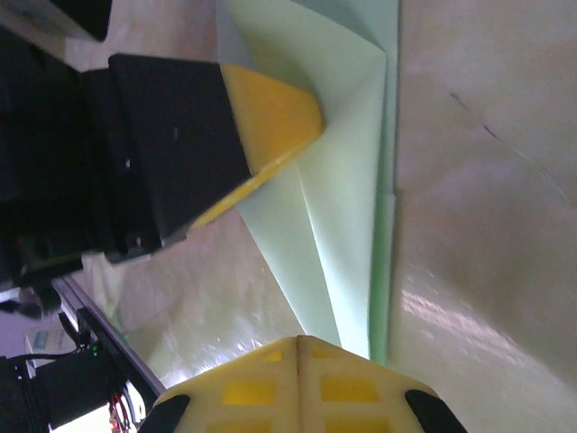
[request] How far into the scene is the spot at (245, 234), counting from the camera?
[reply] I'd say 0.178 metres.
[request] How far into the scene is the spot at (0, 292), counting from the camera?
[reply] I'd say 0.085 metres.
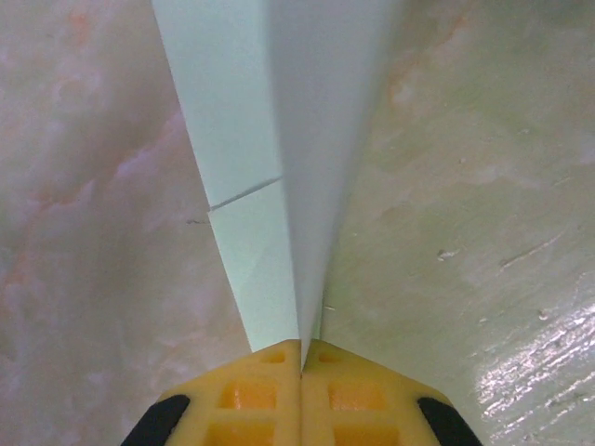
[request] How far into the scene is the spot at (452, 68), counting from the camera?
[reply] I'd say 0.103 metres.
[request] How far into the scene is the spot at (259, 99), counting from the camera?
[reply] I'd say 0.115 metres.
